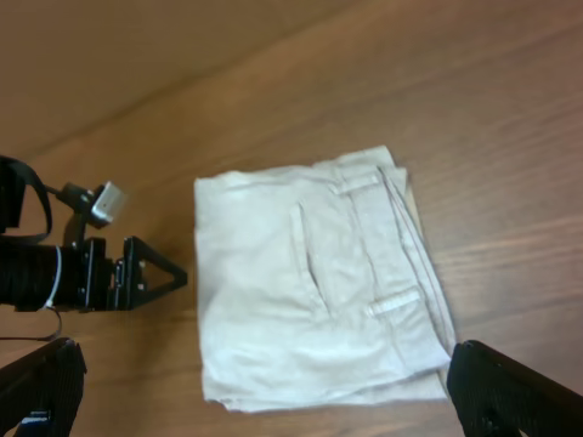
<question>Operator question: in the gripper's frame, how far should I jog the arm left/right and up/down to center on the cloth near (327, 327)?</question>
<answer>Right 62 mm and down 204 mm.</answer>
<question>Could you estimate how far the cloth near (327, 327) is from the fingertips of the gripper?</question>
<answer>Approximately 332 mm.</answer>
